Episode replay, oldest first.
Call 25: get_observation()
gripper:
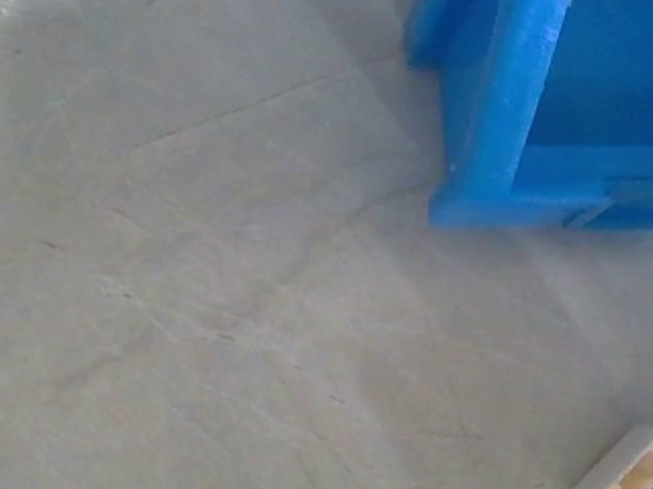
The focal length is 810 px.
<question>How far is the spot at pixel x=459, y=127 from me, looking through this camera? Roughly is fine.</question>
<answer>10 inches</answer>
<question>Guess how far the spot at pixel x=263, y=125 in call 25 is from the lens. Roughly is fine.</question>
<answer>10 inches</answer>
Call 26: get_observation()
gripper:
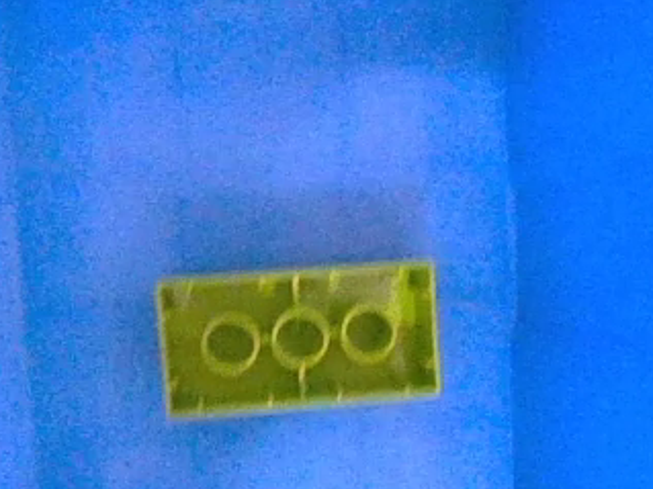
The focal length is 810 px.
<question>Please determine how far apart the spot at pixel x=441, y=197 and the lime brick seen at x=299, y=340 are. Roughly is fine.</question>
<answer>2 inches</answer>
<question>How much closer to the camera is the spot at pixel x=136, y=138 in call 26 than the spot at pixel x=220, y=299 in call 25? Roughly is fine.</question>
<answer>2 inches</answer>
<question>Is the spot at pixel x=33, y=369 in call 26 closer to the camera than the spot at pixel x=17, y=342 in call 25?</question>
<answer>Yep</answer>
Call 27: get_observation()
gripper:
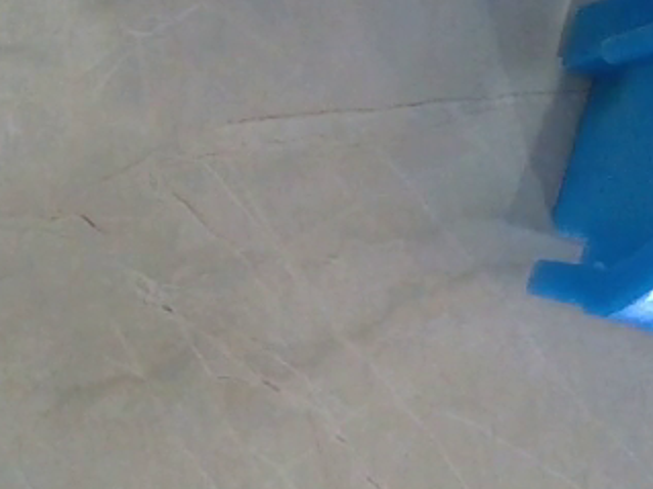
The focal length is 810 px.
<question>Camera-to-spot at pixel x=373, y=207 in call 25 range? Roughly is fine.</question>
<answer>10 inches</answer>
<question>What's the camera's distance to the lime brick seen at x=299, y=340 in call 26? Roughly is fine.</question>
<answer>7 inches</answer>
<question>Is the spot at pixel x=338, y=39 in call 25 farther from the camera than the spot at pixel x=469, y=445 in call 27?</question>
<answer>Yep</answer>
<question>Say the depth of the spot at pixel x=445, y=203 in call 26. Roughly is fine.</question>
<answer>8 inches</answer>
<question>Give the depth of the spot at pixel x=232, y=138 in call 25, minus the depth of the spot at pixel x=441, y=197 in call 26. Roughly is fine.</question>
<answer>2 inches</answer>
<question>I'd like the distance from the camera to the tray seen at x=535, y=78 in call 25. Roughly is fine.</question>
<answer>7 inches</answer>
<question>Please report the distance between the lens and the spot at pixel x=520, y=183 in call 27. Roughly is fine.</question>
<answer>8 inches</answer>
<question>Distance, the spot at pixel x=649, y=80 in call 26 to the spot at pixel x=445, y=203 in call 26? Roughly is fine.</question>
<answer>3 inches</answer>
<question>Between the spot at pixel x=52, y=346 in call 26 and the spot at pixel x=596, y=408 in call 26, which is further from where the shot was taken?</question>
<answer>The spot at pixel x=52, y=346 in call 26</answer>
